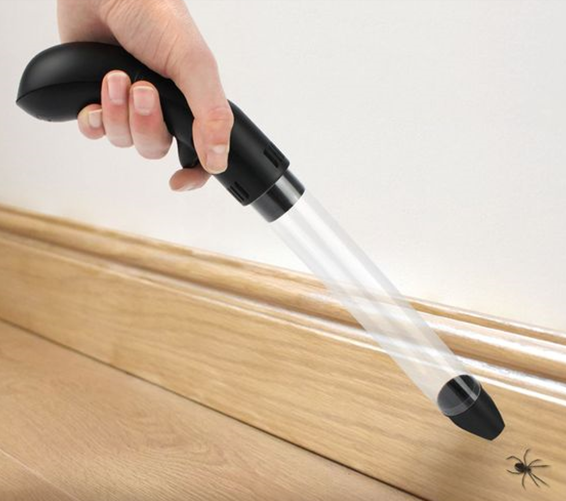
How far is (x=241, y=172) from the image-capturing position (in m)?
0.35

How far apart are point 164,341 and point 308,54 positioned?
261mm

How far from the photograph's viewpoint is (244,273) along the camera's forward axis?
571 mm

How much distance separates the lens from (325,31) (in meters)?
0.53

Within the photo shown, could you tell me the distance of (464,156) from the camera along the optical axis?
1.57 feet

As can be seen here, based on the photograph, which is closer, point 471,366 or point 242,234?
point 471,366

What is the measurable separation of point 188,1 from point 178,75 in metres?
0.29

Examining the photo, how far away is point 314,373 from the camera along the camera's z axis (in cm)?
53

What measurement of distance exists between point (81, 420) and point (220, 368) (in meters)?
0.11

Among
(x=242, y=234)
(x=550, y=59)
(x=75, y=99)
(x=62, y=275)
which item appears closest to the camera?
(x=75, y=99)

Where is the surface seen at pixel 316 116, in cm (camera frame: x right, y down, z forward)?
(2, -10, 55)

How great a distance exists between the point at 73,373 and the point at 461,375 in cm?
39

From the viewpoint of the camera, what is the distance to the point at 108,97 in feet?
1.15

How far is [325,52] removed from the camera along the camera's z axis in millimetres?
533

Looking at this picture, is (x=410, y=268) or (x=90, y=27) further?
(x=410, y=268)

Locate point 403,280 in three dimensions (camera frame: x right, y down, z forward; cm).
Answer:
(8, 2, 52)

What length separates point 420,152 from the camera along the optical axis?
1.63 feet

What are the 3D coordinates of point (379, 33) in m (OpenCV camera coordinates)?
(0.06, -0.14, 0.50)

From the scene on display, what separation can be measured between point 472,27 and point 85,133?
0.80 feet

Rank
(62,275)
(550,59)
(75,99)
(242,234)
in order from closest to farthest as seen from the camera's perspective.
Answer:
(75,99) → (550,59) → (242,234) → (62,275)

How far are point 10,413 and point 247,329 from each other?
0.19 m

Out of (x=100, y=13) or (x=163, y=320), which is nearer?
(x=100, y=13)

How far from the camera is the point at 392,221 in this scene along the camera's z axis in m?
0.52
